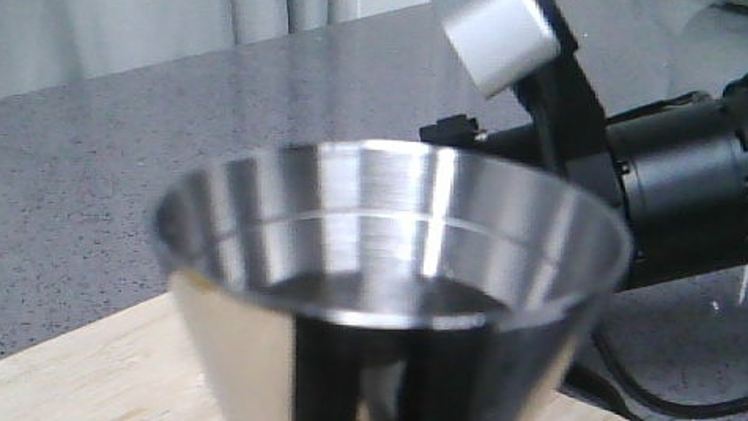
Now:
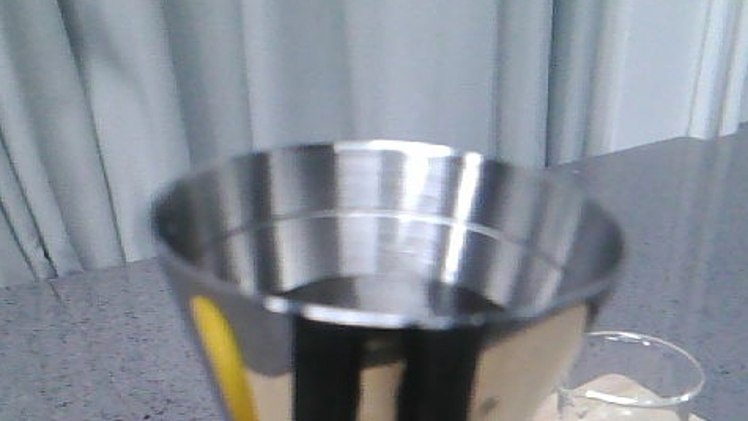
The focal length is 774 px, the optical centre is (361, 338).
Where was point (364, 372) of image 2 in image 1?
moved
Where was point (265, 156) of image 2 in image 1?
moved
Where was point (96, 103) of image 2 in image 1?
out of view
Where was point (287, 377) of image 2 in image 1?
moved
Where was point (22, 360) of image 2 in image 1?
out of view
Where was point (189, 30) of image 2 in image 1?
out of view
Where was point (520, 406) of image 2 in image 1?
moved
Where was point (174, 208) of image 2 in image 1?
on the gripper
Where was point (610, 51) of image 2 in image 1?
out of view
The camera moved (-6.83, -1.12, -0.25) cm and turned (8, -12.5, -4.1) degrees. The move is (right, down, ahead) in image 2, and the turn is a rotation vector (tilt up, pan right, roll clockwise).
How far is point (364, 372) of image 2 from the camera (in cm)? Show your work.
Same point in image 1: it moved, so can't triangulate
Estimated depth ≈ 6.2 cm
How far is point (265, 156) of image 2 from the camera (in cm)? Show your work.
Same point in image 1: it moved, so can't triangulate
Estimated depth ≈ 9.9 cm
